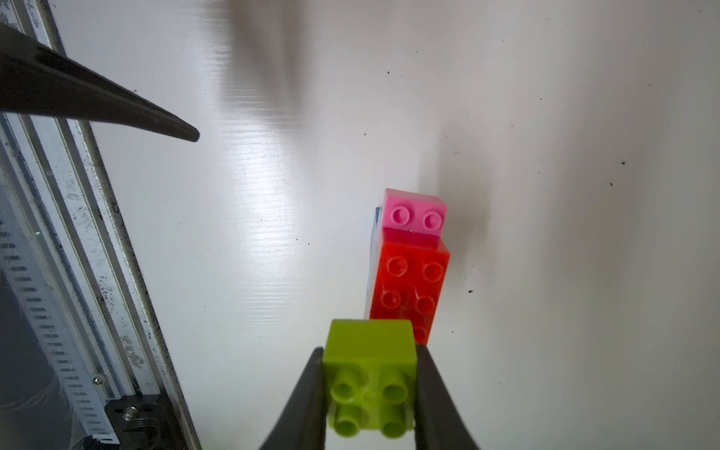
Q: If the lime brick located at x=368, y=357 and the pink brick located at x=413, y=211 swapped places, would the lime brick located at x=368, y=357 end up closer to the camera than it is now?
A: no
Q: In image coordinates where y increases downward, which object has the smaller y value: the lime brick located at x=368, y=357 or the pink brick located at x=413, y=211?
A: the pink brick
